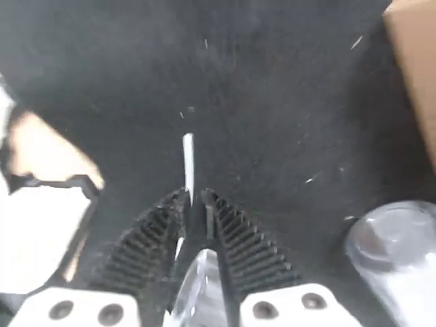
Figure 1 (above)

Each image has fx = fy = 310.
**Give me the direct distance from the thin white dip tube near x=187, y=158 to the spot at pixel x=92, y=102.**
About 50mm

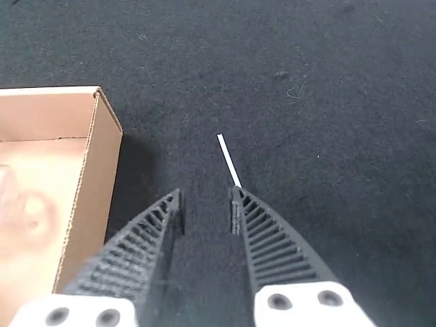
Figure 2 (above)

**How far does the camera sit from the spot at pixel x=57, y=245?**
About 204mm

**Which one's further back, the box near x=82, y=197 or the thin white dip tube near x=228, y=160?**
The thin white dip tube

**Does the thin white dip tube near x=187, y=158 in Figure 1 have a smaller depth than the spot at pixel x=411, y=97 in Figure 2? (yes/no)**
Yes

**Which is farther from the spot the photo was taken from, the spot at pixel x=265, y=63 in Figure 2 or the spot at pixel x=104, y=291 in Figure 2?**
The spot at pixel x=265, y=63 in Figure 2

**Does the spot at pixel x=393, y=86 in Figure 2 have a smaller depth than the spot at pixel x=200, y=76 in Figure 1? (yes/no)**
No

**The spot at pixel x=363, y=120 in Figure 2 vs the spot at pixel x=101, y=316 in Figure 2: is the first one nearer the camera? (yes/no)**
No

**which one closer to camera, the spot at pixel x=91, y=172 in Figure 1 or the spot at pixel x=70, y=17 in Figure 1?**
The spot at pixel x=70, y=17 in Figure 1

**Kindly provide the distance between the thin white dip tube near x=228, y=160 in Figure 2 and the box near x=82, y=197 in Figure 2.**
About 107mm

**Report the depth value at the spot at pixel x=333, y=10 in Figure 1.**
About 126mm

